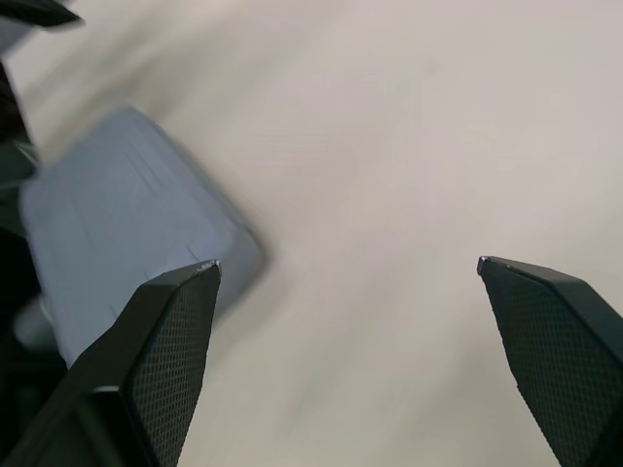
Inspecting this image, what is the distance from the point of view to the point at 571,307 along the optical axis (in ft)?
0.217

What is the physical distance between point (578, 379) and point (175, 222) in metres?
0.198

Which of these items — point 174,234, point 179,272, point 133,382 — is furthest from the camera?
point 174,234

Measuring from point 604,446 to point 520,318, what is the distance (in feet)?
0.088

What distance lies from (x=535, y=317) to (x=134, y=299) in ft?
0.256

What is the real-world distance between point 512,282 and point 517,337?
0.039 ft

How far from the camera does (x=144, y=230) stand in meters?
0.219

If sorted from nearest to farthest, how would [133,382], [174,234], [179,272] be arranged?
[133,382], [179,272], [174,234]

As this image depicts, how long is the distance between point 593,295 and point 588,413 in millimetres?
20

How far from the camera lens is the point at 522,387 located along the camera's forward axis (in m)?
0.082

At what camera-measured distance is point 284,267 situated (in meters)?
0.227

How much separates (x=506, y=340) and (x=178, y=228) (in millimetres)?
175

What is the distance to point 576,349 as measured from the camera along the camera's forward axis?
65mm

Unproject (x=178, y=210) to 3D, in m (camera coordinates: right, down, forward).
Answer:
(-0.077, -0.015, 0.221)

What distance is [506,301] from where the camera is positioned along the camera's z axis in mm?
88

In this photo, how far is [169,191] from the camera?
0.232m

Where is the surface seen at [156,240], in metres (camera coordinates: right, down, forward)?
(-0.086, 0.002, 0.212)

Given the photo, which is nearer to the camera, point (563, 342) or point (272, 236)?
point (563, 342)

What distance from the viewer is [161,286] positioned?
0.074 metres

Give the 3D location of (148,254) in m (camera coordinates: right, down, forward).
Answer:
(-0.089, 0.010, 0.208)

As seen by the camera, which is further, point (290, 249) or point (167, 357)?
point (290, 249)

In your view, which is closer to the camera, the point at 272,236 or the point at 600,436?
the point at 600,436

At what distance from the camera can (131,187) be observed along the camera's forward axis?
0.249m
